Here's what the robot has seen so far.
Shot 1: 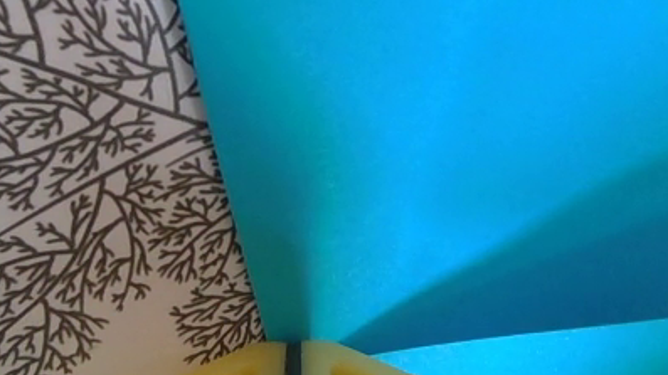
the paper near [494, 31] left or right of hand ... Right
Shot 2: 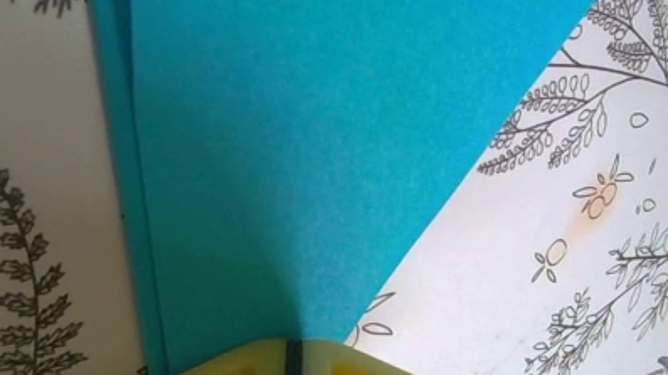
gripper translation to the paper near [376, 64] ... 11 mm right, 42 mm up, 11 mm forward
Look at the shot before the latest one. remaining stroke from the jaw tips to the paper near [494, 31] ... 15 mm
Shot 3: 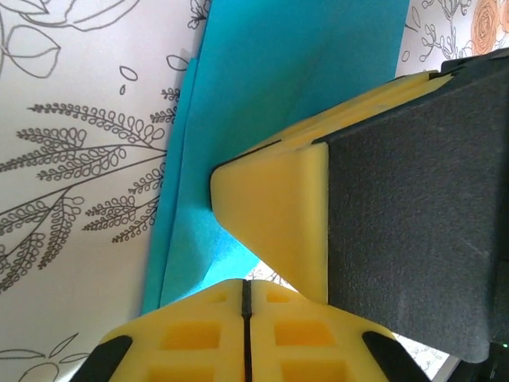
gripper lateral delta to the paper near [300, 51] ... 17 mm right
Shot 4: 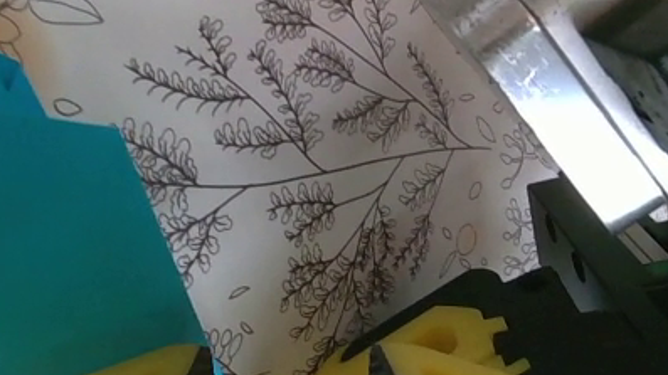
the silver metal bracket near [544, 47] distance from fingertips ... 57 mm
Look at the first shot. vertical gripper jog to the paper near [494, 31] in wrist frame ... 46 mm up
